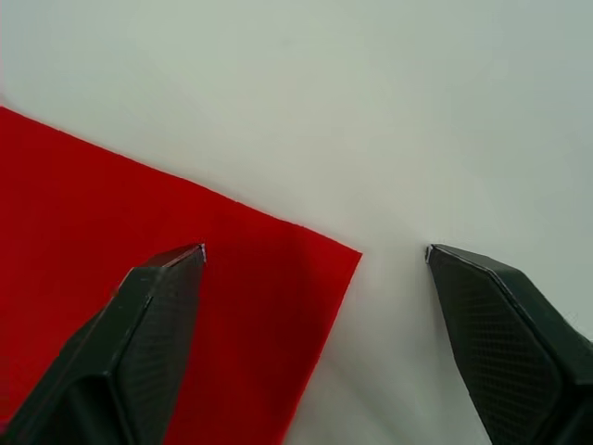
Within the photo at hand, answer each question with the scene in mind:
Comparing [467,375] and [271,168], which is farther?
[271,168]

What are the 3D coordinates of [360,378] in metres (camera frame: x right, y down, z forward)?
(0.017, 0.042, 0.096)

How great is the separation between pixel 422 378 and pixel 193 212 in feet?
0.259

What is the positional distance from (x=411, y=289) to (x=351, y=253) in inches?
0.77

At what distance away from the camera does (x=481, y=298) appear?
0.240ft

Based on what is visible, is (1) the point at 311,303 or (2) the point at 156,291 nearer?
(2) the point at 156,291

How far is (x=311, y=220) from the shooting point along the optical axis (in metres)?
0.110

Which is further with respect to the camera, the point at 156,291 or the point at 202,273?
the point at 202,273

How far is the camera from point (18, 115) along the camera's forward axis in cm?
13.5

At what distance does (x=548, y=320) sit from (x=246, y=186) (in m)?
0.087

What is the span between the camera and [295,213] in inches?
4.39

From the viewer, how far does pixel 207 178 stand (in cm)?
12.1

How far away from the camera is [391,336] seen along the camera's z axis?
98 mm

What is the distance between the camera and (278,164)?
11.9 centimetres

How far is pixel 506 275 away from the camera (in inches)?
2.77

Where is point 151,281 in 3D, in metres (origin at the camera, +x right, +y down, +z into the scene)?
(-0.027, 0.012, 0.068)

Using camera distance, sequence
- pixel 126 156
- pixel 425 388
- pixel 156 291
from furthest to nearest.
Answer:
1. pixel 126 156
2. pixel 425 388
3. pixel 156 291

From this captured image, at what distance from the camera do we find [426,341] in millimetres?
97

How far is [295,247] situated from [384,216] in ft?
0.093

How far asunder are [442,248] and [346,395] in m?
0.046

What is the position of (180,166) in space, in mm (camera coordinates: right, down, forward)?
(-40, -18, 124)

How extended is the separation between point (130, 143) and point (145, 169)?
20 millimetres

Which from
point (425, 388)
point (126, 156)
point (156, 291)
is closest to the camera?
point (156, 291)
